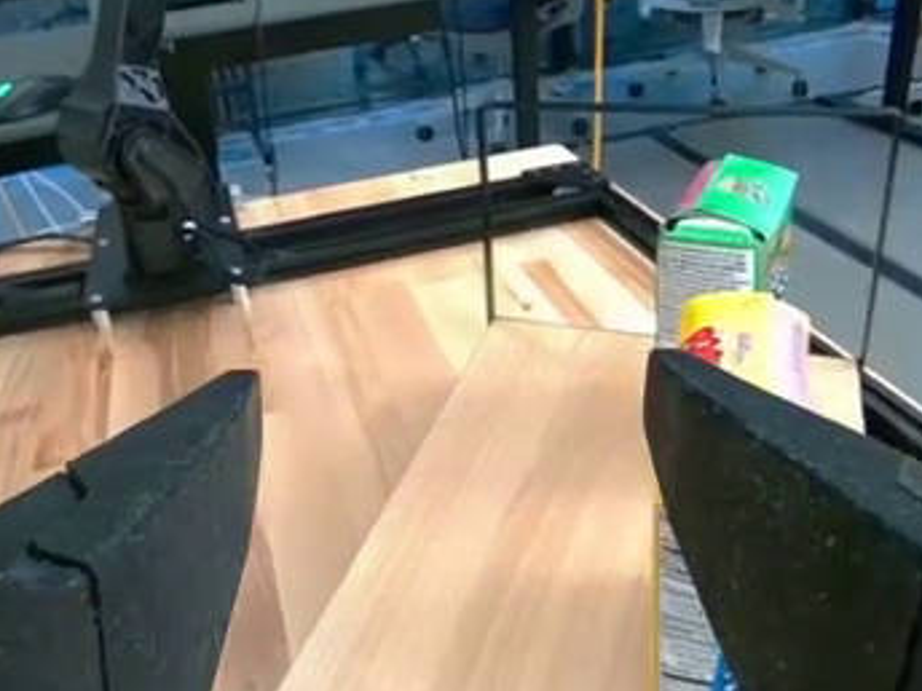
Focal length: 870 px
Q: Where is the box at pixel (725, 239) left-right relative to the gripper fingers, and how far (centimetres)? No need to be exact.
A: right: 12
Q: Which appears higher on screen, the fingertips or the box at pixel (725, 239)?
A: the box at pixel (725, 239)
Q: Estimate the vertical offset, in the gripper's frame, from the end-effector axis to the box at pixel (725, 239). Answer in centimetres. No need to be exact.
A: down: 6
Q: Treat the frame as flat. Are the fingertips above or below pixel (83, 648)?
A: above
